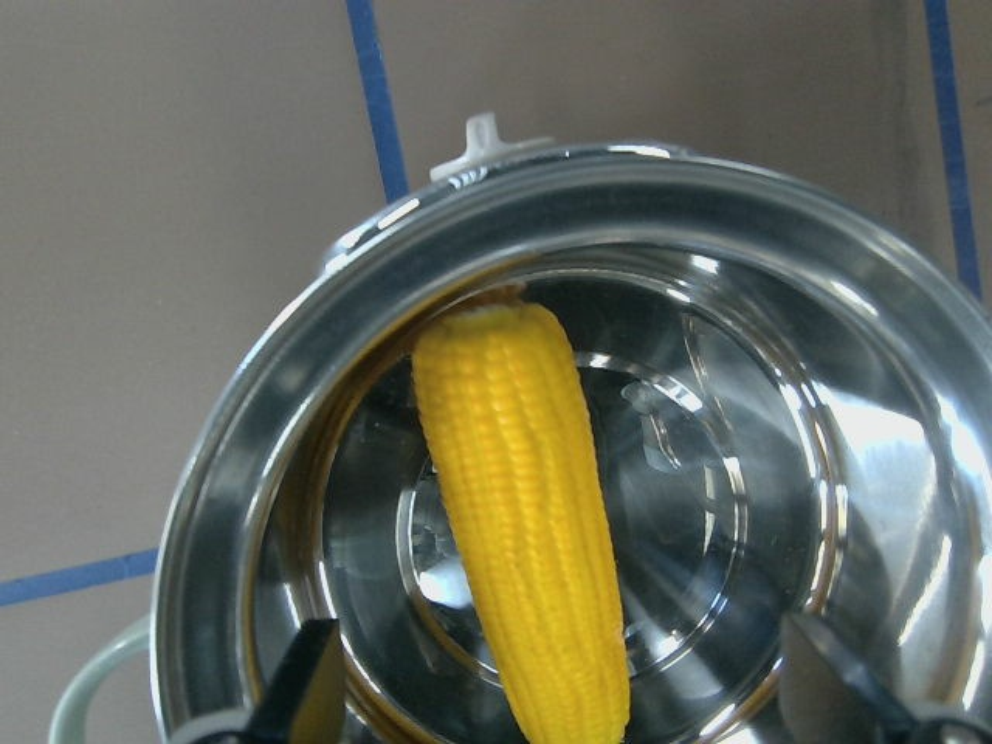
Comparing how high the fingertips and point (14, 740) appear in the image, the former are higher.
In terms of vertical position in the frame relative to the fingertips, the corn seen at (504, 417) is further up.
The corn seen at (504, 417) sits 2.7 inches from the gripper's fingertips.
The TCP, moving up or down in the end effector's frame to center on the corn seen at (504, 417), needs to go 1.6 inches up.
